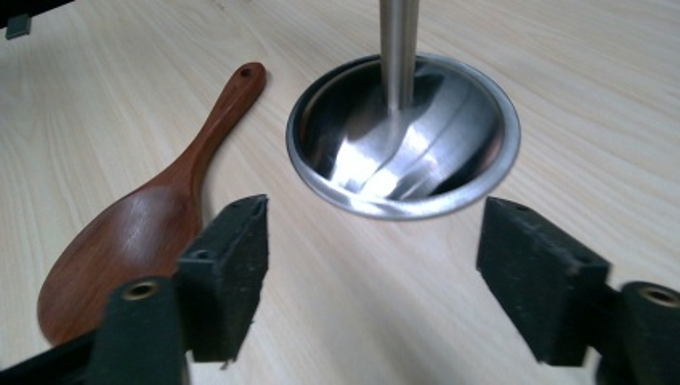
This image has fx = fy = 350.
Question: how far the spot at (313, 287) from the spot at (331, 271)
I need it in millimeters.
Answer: 12 millimeters.

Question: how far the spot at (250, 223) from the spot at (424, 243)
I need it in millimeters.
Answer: 118 millimeters.

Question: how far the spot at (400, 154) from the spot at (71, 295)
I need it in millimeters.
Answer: 188 millimeters.

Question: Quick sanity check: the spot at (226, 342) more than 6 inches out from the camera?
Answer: No.

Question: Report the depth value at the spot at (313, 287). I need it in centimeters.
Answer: 17.3 centimeters.

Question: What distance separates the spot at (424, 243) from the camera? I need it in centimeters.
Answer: 18.0 centimeters.

